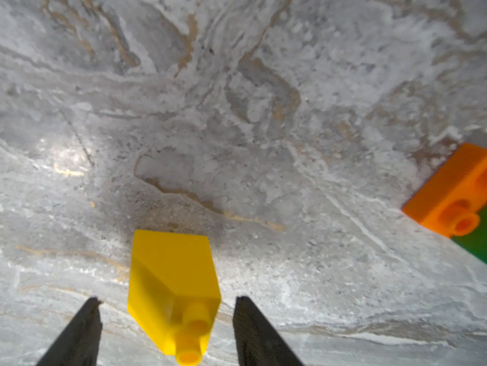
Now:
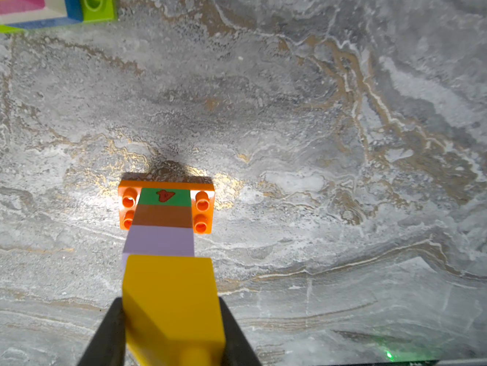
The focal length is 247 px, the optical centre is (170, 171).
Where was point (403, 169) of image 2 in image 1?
out of view
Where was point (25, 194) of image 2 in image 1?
[286, 97]
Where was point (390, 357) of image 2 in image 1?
out of view
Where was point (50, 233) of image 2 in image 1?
[269, 188]
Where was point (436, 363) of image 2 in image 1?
out of view
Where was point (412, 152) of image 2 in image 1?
out of view
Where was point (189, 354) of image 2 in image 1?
moved
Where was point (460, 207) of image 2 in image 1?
out of view
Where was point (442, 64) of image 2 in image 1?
out of view
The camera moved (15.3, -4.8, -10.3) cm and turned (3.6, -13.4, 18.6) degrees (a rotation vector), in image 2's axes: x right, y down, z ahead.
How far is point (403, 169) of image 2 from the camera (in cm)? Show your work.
Match in image 1: out of view, so can't triangulate
Estimated depth ≈ 15.8 cm
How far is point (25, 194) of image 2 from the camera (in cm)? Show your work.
Match in image 1: (286, 97)
Lens distortion: small
Corrected for the turn = (286, 97) rotated by (-3.6, 13.4, -18.6) degrees = (329, 58)
Parallax in x = 329 − 25 = 304 px
Pixels from centre = 329 − 170 = 159 px
Depth = (focal length × move right − pixels from centre × move ahead) / parallax = (247 × 15.3 − 159 × (-10.3)) / 304 = (3779.1 − (-1637.7)) / 304 = 5416.8 / 304 = 17.8 cm
